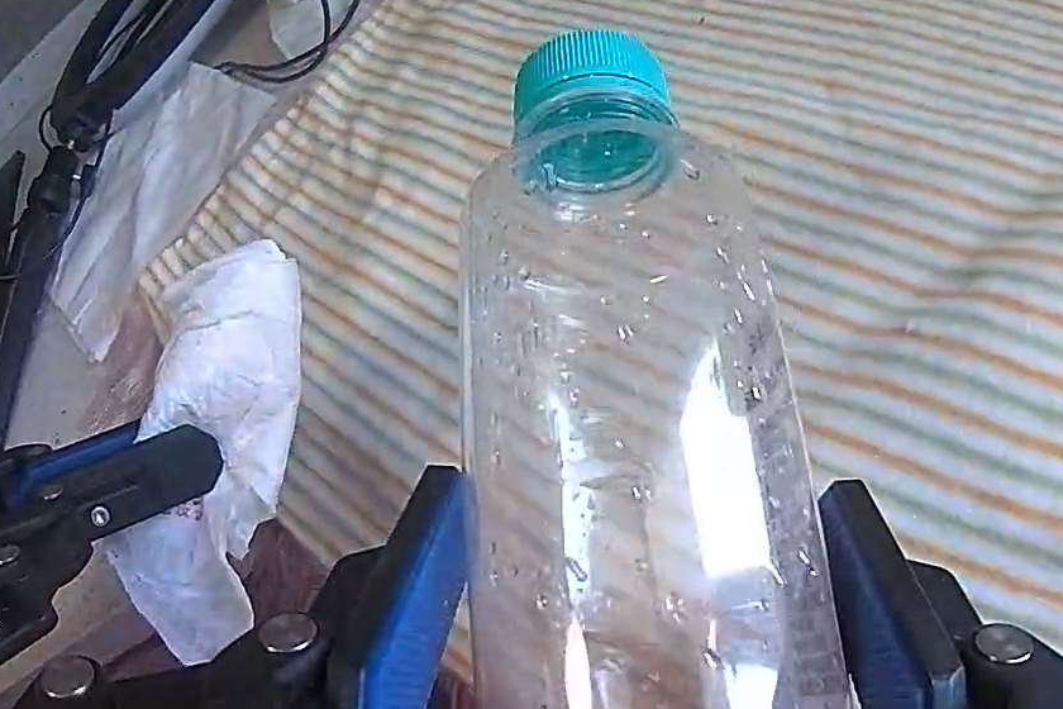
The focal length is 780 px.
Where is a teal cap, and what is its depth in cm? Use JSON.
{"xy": [605, 63], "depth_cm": 14.1}
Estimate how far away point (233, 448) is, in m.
0.178
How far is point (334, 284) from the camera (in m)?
0.289
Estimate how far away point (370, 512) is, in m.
0.238
